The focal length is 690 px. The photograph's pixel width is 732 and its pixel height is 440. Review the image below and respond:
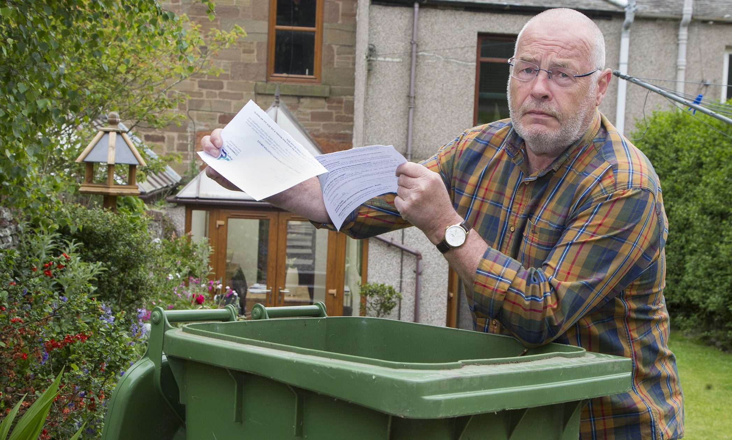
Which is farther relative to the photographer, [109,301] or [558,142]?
[109,301]

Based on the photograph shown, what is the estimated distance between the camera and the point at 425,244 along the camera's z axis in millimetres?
9578

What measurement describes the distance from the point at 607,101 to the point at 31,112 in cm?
847

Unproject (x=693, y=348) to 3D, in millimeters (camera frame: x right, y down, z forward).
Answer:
(4570, 1802, 9617)

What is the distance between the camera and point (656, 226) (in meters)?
1.84

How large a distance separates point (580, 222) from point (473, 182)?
512 millimetres

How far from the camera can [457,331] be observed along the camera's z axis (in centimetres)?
213

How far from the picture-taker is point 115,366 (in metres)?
3.73

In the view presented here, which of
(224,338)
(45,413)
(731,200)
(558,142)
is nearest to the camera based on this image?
(224,338)

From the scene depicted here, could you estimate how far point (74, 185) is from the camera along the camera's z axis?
6746 mm

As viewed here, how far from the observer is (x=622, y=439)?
1.90 metres

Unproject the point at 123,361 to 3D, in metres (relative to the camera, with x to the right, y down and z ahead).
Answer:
(-1.33, 0.77, 3.78)

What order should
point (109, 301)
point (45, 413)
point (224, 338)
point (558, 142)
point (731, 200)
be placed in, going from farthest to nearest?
point (731, 200), point (109, 301), point (45, 413), point (558, 142), point (224, 338)

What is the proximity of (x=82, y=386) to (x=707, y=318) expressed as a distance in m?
9.15

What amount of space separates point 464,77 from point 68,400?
7.30 m

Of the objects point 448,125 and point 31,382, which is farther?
point 448,125

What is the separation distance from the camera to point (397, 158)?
214cm

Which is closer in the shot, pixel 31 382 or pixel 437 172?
pixel 437 172

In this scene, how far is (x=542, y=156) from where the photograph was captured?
214 centimetres

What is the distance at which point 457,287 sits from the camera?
1019cm

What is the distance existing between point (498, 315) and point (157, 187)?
9.14 m

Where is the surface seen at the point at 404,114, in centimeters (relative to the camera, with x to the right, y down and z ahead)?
(54, -147, 954)

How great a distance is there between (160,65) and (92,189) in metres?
3.23
